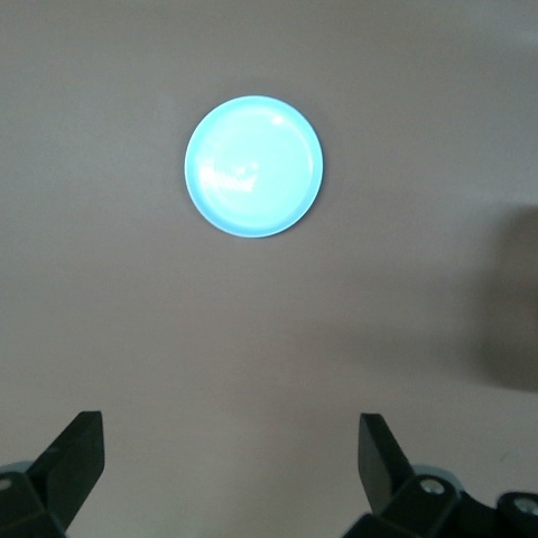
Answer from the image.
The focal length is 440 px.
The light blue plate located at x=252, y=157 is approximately 0.185 metres in width.
